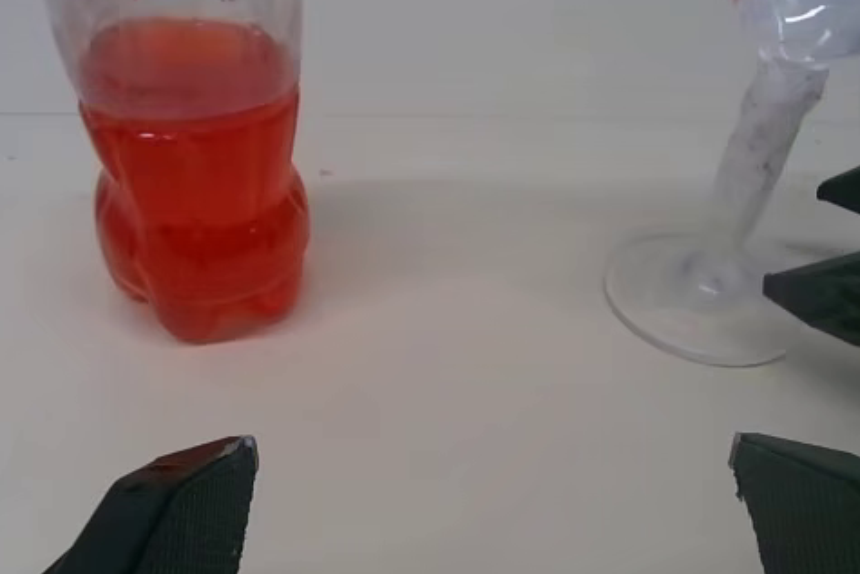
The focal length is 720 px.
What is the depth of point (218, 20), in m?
0.158
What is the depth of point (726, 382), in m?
0.222
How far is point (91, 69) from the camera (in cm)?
16.0
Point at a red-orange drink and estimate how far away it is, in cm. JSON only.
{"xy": [191, 98], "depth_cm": 16.2}
